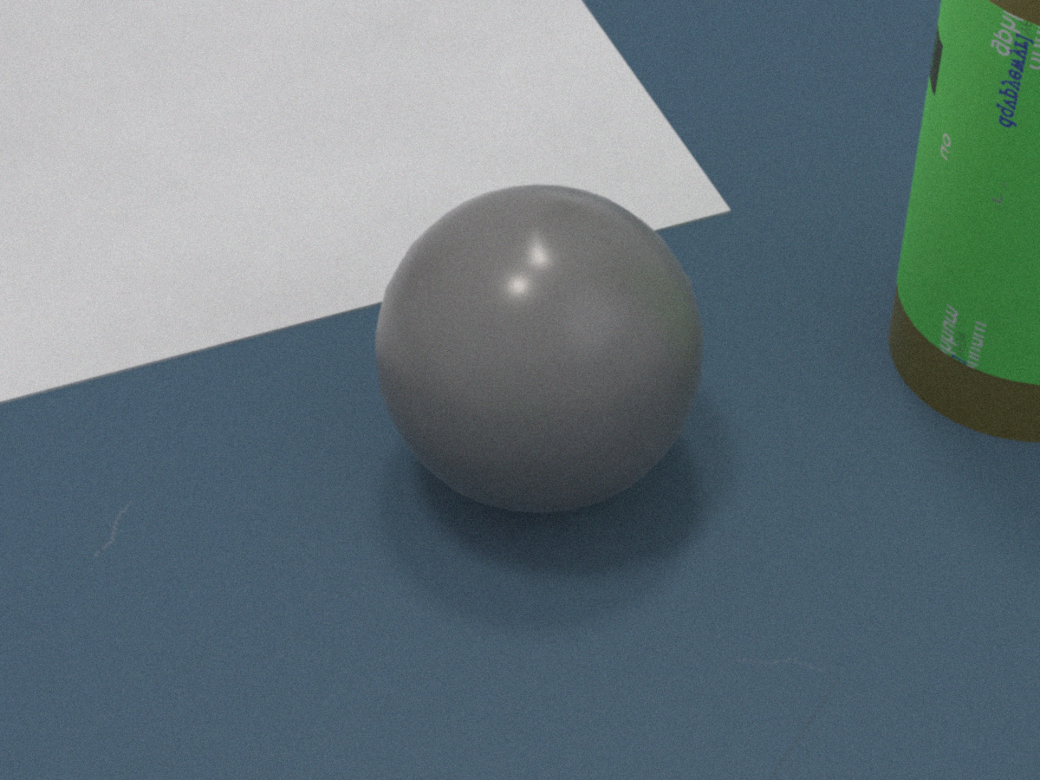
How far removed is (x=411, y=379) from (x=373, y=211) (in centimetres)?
9.9

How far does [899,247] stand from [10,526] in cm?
18.5

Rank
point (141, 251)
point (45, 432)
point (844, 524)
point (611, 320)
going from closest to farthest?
point (611, 320)
point (844, 524)
point (45, 432)
point (141, 251)

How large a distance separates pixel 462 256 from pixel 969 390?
0.101 metres

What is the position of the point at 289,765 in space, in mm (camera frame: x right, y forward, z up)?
(-37, 267, -60)

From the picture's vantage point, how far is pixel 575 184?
1.205ft

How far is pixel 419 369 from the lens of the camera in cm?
27.1

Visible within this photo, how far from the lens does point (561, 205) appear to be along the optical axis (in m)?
0.275

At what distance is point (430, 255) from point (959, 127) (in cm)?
9.0

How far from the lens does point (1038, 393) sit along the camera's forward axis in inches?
11.83

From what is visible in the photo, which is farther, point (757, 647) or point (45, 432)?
point (45, 432)

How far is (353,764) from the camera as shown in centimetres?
26.7

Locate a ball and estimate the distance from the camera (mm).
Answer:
(539, 348), 263 mm

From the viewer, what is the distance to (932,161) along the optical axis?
11.33 inches

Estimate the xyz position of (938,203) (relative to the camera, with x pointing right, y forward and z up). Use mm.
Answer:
(72, 290, 32)

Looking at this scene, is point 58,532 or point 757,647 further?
point 58,532

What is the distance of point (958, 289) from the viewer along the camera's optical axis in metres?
0.294

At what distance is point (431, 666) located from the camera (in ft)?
0.917
